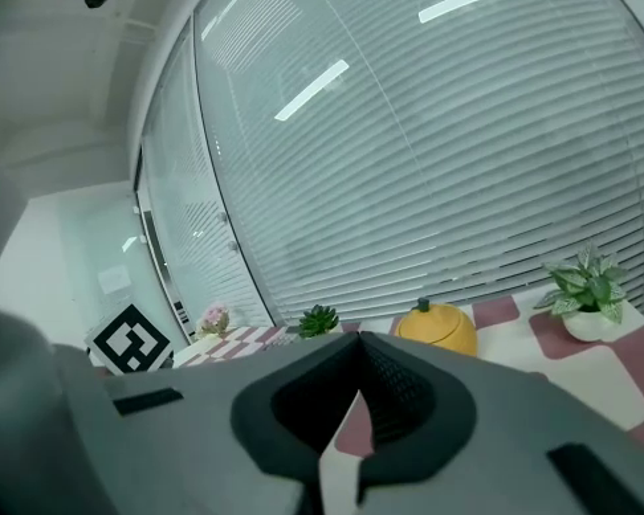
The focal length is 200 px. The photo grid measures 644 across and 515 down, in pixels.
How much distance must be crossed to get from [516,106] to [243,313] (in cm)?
93.8

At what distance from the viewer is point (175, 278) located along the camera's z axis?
1274 mm

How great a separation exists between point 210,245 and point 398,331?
775 mm

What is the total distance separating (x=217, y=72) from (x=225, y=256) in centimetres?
63.9

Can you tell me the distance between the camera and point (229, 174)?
0.57 meters

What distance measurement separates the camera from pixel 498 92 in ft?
0.53

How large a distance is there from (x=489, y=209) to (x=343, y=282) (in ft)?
1.03

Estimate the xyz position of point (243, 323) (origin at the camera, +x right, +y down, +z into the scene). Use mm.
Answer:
(-315, 262, 783)

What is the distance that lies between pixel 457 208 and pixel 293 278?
0.41m

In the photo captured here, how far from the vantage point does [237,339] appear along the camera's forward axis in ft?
2.06

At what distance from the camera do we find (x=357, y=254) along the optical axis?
0.40 meters

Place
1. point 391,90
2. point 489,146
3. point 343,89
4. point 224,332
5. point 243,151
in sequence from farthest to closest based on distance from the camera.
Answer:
point 224,332
point 243,151
point 343,89
point 391,90
point 489,146

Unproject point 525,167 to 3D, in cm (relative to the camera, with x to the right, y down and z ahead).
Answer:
(28.7, -12.6, 17.9)

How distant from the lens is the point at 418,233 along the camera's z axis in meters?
0.31

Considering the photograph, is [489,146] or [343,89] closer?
[489,146]

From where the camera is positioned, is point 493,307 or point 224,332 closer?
point 493,307

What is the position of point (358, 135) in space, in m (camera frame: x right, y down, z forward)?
(0.059, -0.218, 0.316)

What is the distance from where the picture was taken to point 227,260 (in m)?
0.71

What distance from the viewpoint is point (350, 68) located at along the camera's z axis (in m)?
0.28

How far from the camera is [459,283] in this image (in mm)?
294

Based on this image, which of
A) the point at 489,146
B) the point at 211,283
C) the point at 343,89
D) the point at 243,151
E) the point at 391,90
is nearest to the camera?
the point at 489,146

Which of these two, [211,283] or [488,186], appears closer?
[488,186]

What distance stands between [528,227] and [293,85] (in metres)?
0.53
